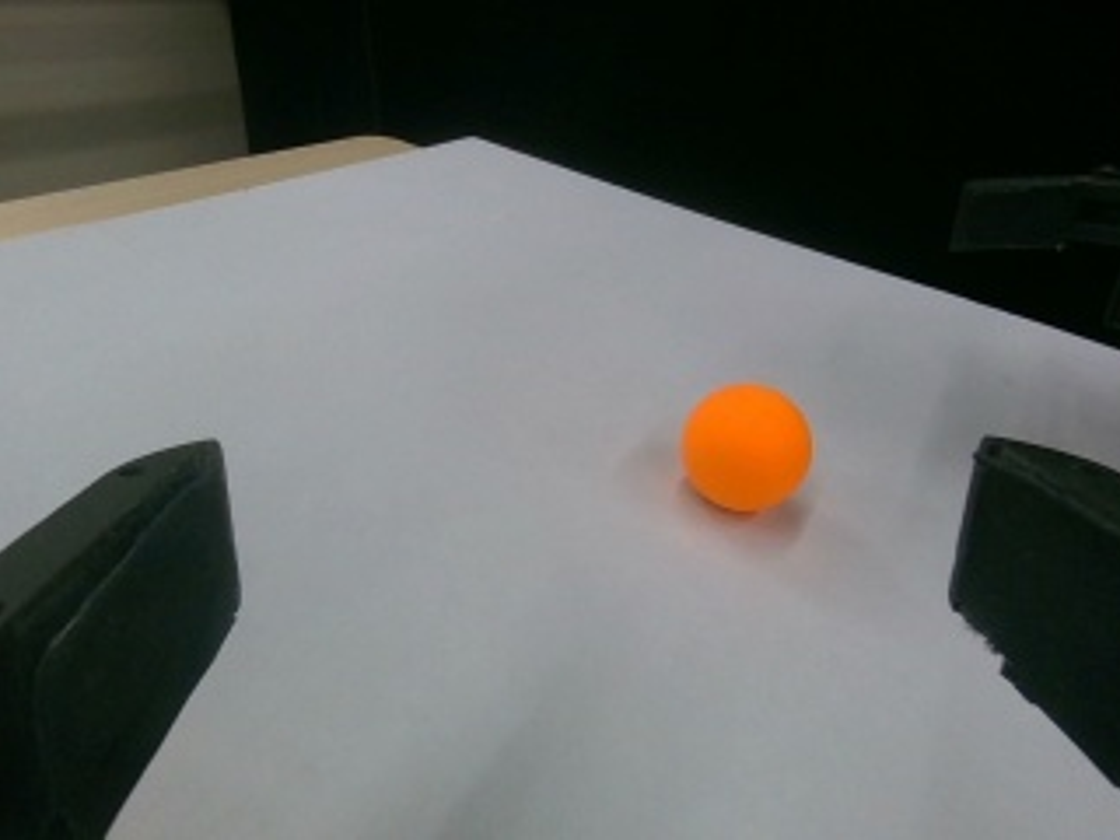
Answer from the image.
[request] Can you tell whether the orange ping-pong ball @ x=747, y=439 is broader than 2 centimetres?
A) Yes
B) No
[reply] A
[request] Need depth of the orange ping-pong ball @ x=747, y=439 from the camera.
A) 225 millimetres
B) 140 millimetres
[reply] A
